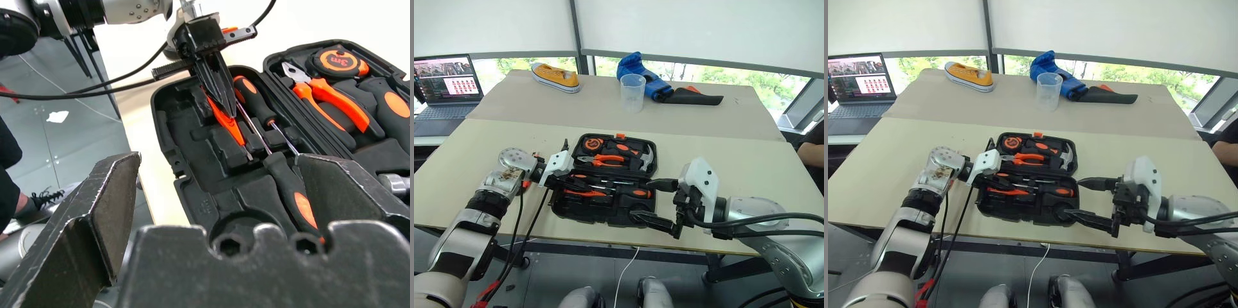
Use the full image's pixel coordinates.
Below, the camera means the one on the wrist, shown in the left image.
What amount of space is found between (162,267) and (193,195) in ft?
0.58

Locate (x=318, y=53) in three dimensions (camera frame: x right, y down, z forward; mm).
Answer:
(150, -128, 326)

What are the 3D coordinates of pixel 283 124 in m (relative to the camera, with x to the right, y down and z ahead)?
(0.088, -0.031, 0.275)

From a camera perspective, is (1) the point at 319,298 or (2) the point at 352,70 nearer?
(1) the point at 319,298

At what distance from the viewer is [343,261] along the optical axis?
0.157ft

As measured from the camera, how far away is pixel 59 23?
264 millimetres

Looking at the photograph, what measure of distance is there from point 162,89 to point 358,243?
0.28 metres

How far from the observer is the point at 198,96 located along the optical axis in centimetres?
30.0

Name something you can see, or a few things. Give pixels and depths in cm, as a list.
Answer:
- tester (227, 122): 27.3 cm

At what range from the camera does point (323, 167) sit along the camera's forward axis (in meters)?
0.08

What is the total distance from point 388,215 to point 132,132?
0.998 feet

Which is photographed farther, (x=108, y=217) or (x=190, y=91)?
(x=190, y=91)

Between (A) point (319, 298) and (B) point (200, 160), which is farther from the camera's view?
(B) point (200, 160)

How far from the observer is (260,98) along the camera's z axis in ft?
0.95

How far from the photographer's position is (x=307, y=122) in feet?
0.86

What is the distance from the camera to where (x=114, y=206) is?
7.1cm

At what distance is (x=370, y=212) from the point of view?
0.201 ft

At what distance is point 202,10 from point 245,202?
204 mm
